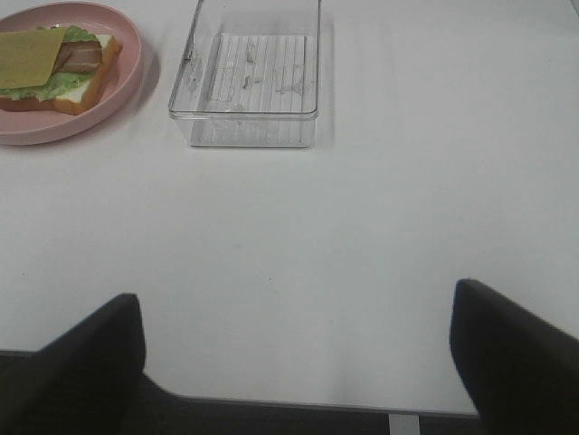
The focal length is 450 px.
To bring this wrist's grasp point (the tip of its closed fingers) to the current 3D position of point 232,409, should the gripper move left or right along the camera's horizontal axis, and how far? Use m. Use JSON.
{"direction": "left", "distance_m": 0.039}

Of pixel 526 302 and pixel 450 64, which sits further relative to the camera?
pixel 450 64

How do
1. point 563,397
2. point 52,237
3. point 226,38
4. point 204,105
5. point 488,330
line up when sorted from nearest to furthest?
point 563,397
point 488,330
point 52,237
point 204,105
point 226,38

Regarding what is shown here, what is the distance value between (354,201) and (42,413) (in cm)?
33.4

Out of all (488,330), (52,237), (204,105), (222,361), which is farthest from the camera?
(204,105)

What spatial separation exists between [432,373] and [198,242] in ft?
0.666

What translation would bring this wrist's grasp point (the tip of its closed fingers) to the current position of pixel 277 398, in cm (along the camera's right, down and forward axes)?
(-0.8, 10.1, 18.6)

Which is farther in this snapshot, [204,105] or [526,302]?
[204,105]

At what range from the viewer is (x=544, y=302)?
33.7 centimetres

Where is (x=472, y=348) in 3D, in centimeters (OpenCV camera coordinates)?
(4.3, 3.4, 10.6)

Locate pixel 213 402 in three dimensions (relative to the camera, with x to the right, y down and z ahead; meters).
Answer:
(-0.052, 0.136, 0.308)

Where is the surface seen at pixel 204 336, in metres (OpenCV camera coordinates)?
(-0.062, 0.099, 0.332)

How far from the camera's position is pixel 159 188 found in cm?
40.8

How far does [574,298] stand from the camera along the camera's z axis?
1.106 feet

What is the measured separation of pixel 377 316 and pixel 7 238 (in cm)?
31.2

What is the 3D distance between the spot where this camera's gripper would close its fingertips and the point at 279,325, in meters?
0.222

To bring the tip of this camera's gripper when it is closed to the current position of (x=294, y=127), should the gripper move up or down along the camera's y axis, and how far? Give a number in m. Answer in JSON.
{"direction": "up", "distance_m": 0.097}

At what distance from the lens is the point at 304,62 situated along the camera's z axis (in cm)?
49.5

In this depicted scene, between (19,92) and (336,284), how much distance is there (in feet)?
1.171

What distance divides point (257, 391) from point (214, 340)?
0.048m

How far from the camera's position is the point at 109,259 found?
1.216 feet

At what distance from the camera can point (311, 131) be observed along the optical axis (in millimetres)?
411

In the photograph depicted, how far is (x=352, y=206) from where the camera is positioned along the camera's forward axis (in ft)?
1.278

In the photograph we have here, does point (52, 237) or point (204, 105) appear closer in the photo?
point (52, 237)

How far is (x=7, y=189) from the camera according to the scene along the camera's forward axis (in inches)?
16.30

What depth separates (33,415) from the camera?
70 millimetres

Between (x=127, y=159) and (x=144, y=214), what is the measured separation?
6.8 cm
